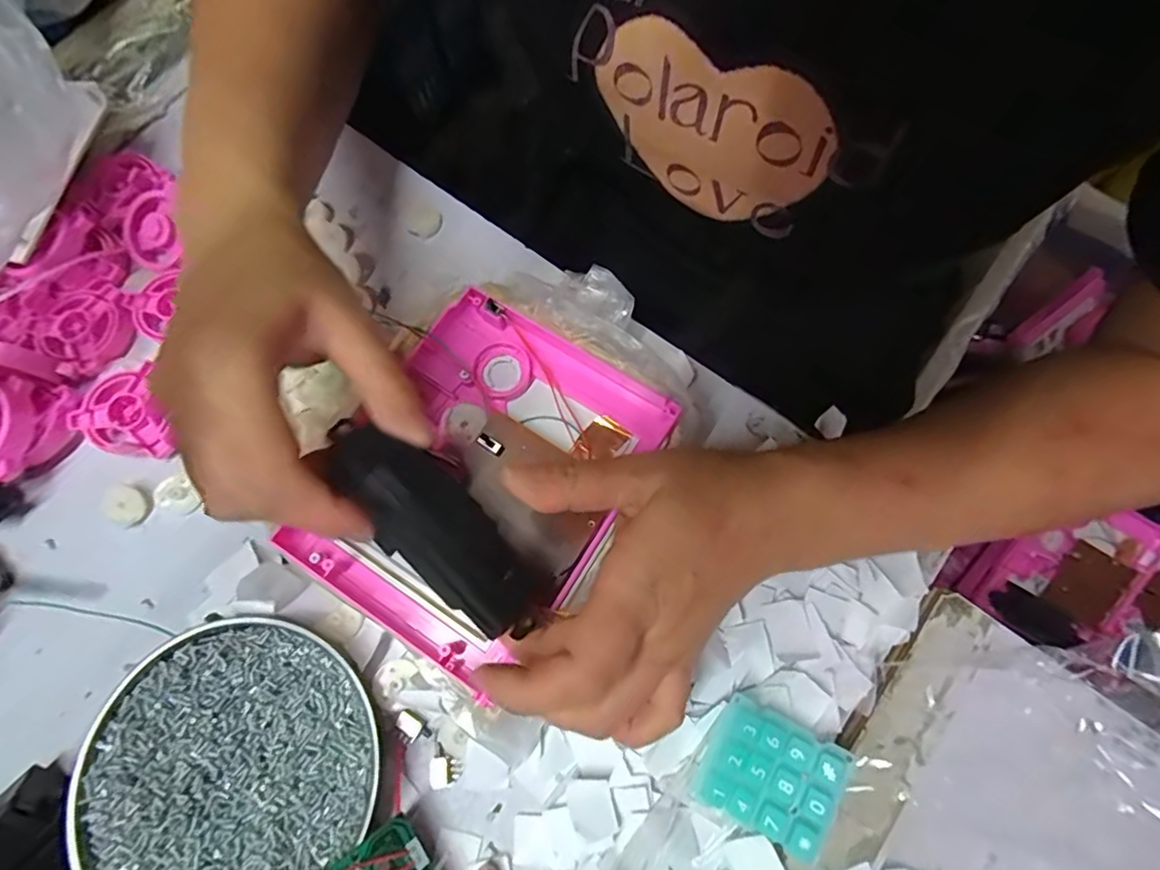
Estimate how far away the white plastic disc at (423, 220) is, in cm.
36.3
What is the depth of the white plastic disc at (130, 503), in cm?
31.2
